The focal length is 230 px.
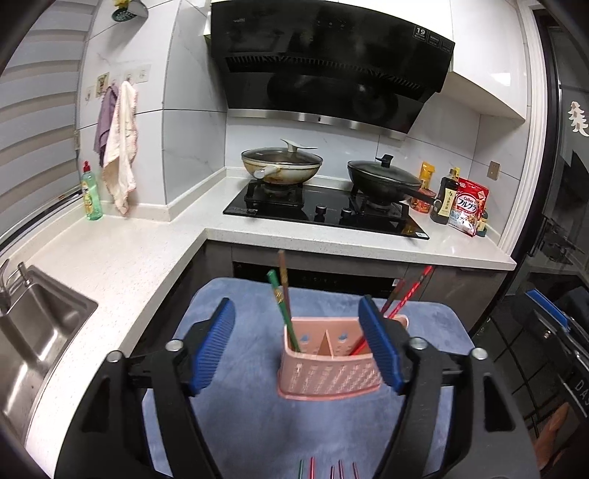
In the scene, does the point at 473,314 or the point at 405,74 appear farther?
the point at 473,314

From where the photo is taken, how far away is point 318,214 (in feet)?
2.647

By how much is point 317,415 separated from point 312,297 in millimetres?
281

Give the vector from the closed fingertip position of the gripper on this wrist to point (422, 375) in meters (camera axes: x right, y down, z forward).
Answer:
(0.042, 0.009, -0.075)

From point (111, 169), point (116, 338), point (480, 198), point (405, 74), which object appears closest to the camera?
point (116, 338)

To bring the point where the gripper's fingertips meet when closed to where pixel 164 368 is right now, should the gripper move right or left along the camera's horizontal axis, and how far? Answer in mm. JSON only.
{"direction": "left", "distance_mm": 45}

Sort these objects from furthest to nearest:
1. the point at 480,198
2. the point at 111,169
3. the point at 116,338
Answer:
the point at 480,198
the point at 111,169
the point at 116,338

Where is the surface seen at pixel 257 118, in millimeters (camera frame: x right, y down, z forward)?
(-191, -605, 1012)

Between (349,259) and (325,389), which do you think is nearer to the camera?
(325,389)

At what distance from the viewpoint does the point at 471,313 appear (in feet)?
2.719

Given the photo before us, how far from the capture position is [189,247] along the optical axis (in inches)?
21.65

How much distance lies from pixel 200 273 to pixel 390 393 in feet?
2.012

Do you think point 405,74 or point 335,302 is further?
point 405,74

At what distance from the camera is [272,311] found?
47.5 centimetres

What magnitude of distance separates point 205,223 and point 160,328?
359 mm

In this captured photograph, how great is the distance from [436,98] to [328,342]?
1302 millimetres

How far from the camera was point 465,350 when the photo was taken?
0.384m

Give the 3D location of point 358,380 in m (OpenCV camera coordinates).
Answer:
(0.094, 0.211, 0.282)

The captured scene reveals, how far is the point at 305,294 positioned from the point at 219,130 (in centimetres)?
87.4

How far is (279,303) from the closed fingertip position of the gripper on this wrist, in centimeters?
13.3

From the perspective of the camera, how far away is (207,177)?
0.935 metres

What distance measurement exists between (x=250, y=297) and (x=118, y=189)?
0.564 m

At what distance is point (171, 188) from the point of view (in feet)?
2.113

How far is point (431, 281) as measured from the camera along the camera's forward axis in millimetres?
732

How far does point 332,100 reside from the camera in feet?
2.816

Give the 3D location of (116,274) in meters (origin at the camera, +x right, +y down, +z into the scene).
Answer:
(-0.419, 0.083, 0.404)

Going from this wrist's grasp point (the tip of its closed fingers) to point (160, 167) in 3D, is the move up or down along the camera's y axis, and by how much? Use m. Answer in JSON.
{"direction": "up", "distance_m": 0.251}
